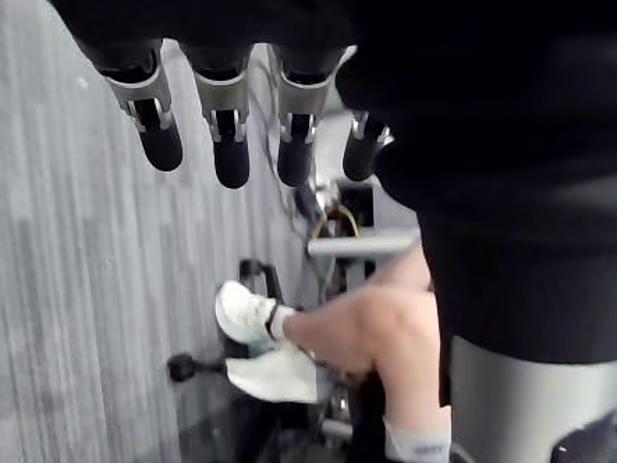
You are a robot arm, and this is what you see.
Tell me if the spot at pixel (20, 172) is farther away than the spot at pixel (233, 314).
No.
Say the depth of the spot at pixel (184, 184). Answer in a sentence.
Judging by eye, the spot at pixel (184, 184) is 88.7 centimeters from the camera.
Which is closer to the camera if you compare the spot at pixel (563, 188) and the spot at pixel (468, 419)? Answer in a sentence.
Looking at the spot at pixel (563, 188) and the spot at pixel (468, 419), what sits nearer the lens is the spot at pixel (563, 188).
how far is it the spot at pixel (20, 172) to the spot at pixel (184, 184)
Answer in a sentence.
The Euclidean distance from the spot at pixel (20, 172) to the spot at pixel (184, 184) measures 30.0 centimeters.
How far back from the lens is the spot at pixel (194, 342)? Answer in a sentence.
Along the camera's viewing axis, the spot at pixel (194, 342) is 91.2 centimeters out.
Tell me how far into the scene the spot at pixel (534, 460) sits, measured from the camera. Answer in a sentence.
From where the picture was taken, the spot at pixel (534, 460) is about 8.1 centimeters away.
